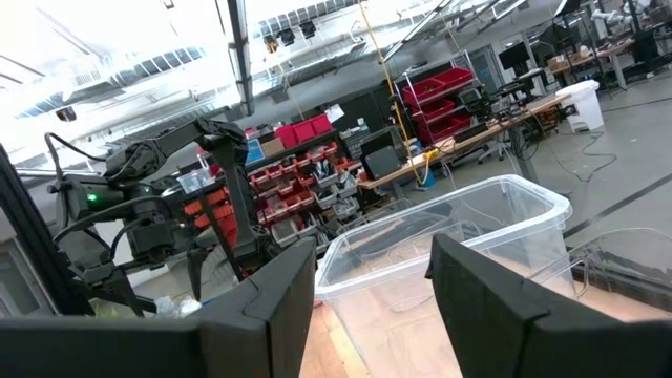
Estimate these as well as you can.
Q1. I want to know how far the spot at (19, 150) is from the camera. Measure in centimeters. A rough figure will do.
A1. 371

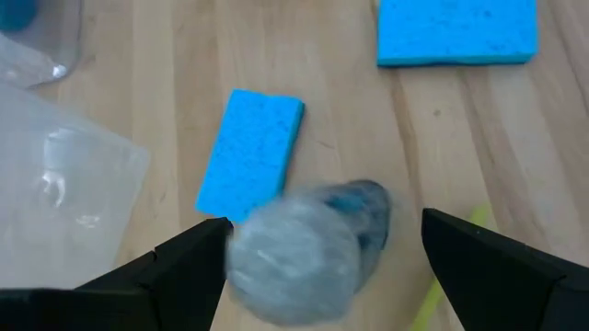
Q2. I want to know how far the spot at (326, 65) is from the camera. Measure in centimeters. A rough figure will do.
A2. 25

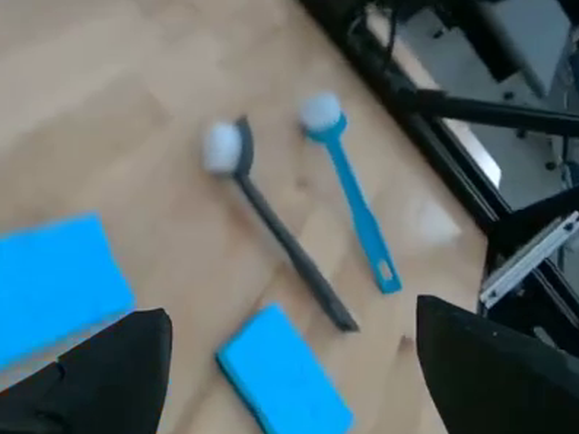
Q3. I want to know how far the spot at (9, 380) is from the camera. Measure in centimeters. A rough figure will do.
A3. 22

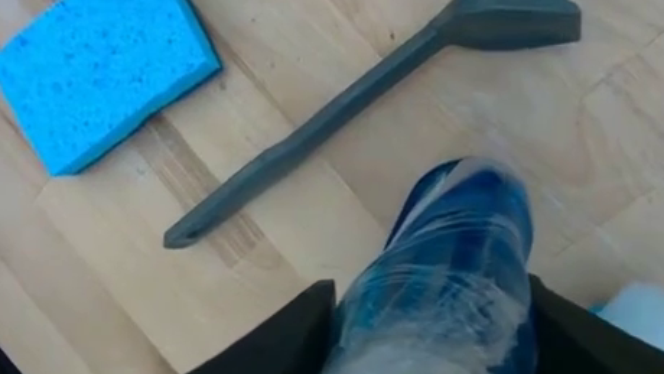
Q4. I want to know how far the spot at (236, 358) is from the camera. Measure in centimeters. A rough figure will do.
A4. 7

